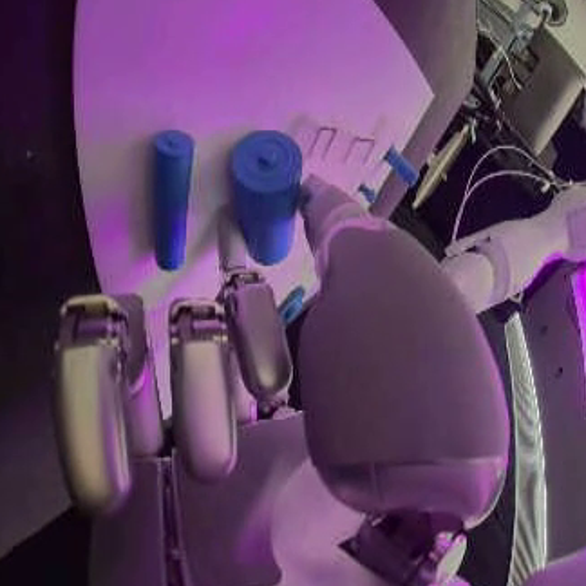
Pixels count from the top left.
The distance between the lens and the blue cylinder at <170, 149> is 7.1 centimetres.
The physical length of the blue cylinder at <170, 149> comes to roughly 4.8 centimetres.
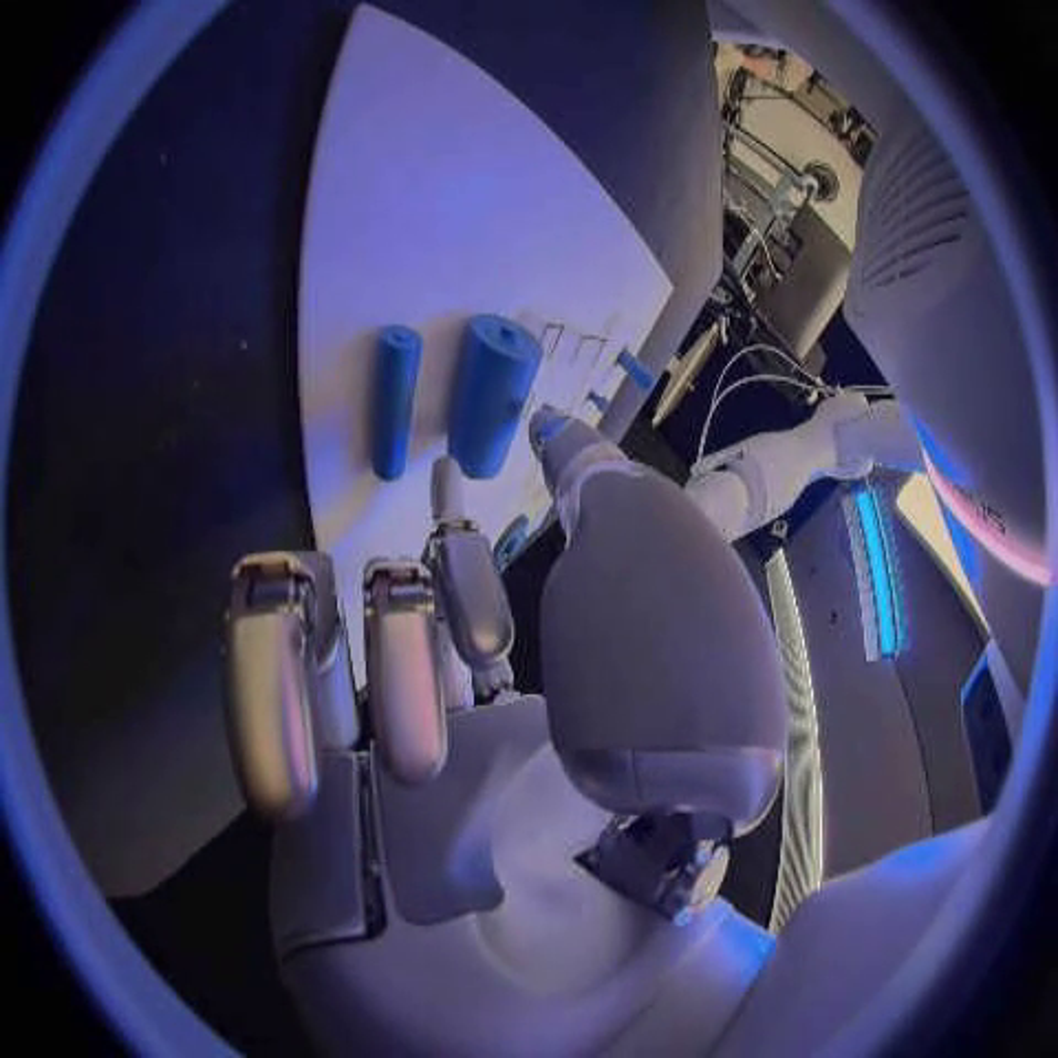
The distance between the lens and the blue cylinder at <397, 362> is 8.5 centimetres.
